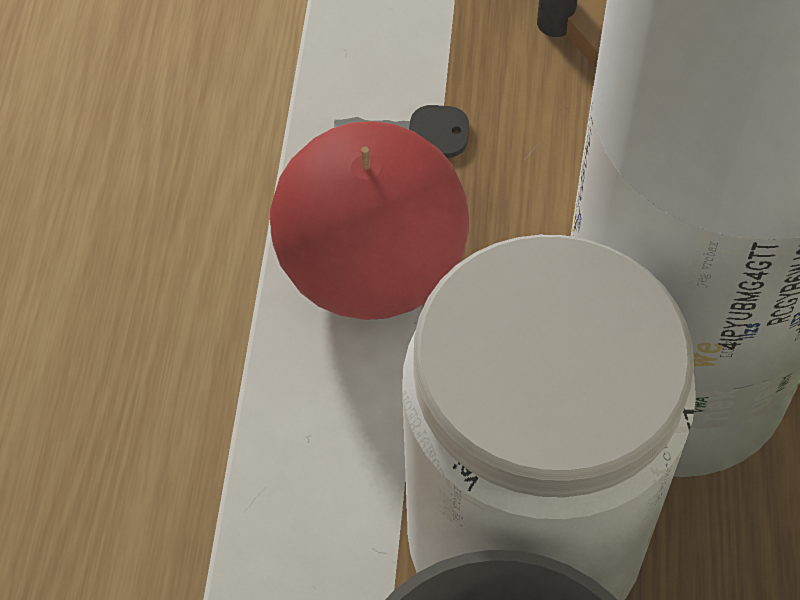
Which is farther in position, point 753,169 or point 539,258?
point 539,258

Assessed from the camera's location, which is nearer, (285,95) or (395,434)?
(395,434)

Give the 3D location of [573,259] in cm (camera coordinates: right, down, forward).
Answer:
(4.8, -1.1, 40.0)

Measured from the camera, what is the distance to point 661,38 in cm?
33.9

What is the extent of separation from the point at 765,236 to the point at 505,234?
0.197 m

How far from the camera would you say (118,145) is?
1395 millimetres

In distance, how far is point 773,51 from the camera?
31.9 cm

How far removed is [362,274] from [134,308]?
831mm

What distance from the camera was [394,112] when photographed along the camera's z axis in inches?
23.64

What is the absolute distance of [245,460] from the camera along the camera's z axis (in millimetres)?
521

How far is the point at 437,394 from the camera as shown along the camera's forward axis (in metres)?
0.380

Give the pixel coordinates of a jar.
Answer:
(545, 408)

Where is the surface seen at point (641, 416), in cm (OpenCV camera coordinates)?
(6.3, 3.0, 37.5)

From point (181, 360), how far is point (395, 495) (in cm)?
78.4

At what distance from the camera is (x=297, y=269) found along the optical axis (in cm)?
51.3

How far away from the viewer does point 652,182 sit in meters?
0.381

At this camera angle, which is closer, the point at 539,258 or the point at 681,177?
the point at 681,177

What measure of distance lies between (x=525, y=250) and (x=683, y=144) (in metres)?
0.061
